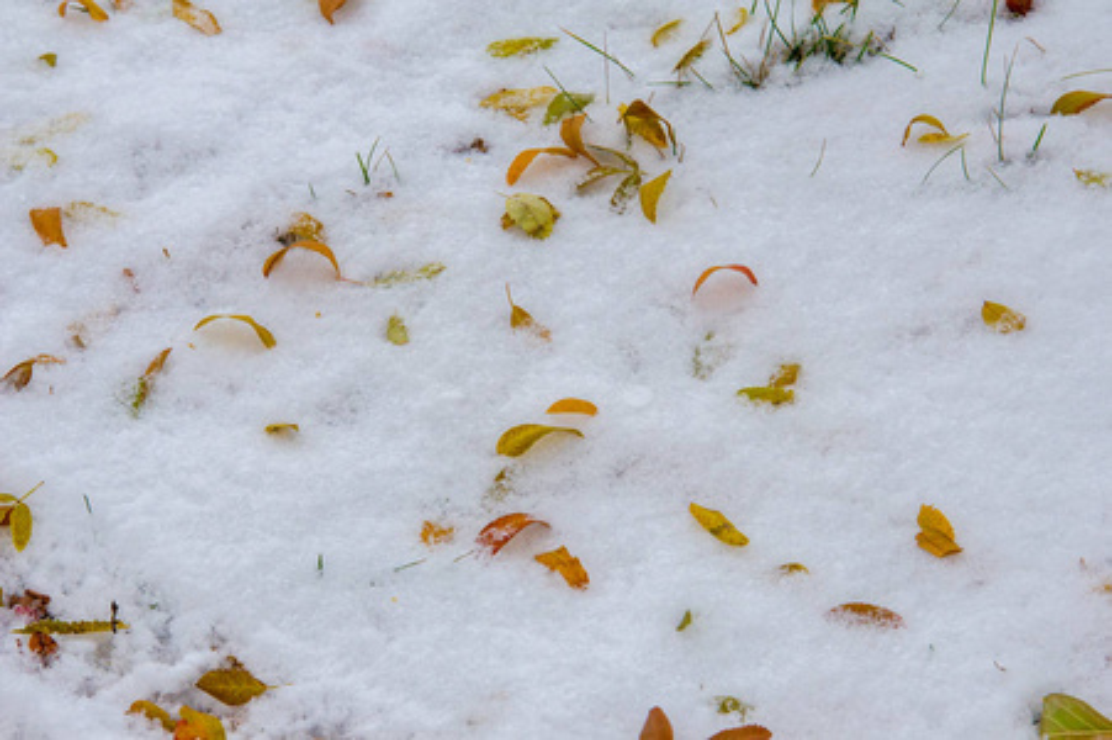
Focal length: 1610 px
Guess the length of the small leaf fragment at x=528, y=437. Use mm. A rough figure will do.
52
